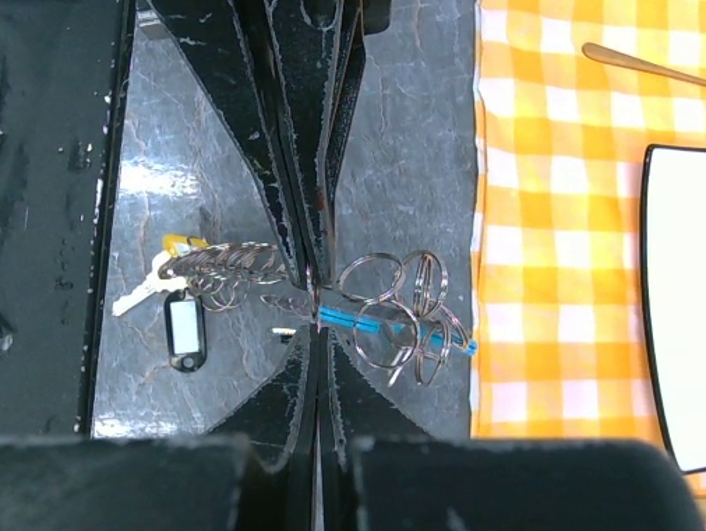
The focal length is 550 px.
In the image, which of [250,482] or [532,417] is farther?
[532,417]

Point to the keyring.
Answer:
(391, 301)

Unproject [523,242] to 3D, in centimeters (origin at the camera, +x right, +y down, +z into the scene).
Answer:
(11.1, -1.5, 36.2)

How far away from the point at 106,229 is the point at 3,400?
108mm

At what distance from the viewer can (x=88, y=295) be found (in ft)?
0.995

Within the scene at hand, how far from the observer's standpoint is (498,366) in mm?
349

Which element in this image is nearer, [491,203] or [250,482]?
[250,482]

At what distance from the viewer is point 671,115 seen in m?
0.402

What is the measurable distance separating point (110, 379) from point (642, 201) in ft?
1.158

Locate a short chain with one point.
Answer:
[225, 263]

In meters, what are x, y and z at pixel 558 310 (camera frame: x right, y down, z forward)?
(0.134, 0.030, 0.363)

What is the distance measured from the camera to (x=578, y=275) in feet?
1.210

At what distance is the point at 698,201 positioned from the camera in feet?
1.248

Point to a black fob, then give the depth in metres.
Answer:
[183, 327], 0.310 metres

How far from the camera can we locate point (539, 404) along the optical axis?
35.3cm

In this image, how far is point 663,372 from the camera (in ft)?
1.190

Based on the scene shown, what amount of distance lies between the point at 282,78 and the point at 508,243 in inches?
10.41

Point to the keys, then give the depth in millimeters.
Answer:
(141, 298), 310 millimeters

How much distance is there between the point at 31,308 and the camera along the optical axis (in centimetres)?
29.5

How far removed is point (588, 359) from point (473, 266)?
9.9cm

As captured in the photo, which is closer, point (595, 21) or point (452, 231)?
point (452, 231)

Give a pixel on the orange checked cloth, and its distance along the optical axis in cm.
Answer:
[553,112], 37.8 cm
